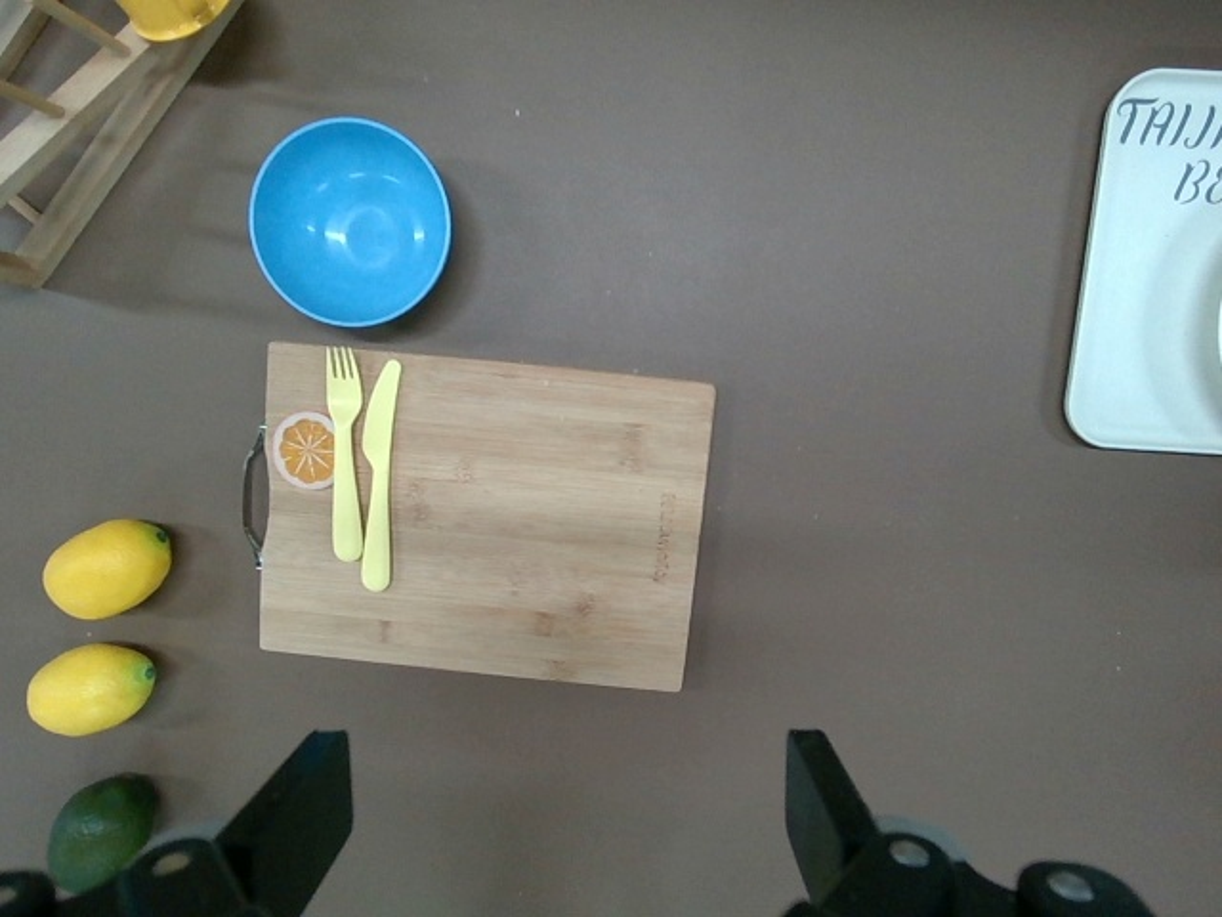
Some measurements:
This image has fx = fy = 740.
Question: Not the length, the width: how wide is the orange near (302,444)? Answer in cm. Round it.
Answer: 5

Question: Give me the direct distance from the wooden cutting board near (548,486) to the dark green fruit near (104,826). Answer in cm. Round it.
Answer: 42

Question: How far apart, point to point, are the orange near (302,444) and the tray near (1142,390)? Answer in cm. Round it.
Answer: 63

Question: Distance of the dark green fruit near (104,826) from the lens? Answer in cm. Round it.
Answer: 55

